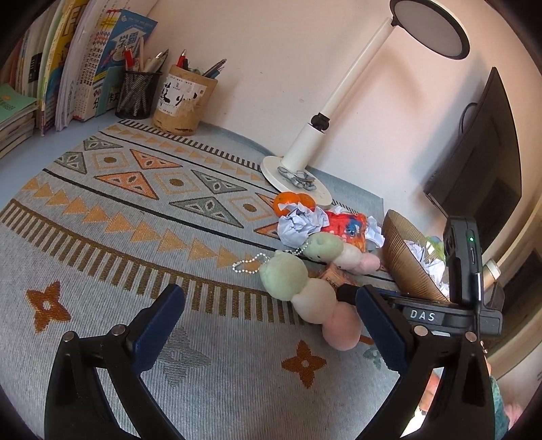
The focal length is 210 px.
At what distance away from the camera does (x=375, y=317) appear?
82 millimetres

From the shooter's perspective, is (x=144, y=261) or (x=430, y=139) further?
(x=430, y=139)

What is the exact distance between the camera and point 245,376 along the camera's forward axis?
117 millimetres

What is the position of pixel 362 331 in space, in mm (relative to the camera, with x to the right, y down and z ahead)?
(108, 121, 199)

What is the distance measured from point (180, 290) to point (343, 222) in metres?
0.220

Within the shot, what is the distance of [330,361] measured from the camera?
6.10 inches

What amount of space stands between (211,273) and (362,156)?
0.487m

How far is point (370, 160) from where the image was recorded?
495 mm

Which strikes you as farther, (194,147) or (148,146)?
(194,147)

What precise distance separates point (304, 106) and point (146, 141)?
1.077 ft

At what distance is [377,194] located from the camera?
56.7cm

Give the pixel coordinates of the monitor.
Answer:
(474, 176)

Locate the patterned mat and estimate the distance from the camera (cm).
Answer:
(142,216), 17.4 cm

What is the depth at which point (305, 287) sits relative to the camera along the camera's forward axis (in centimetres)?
17.2

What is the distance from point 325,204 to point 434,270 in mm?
296

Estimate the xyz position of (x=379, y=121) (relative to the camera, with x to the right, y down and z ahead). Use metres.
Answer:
(0.280, -0.265, 0.423)

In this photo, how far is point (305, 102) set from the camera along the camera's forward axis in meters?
0.393

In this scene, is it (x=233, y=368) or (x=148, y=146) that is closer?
(x=233, y=368)

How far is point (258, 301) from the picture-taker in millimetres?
174
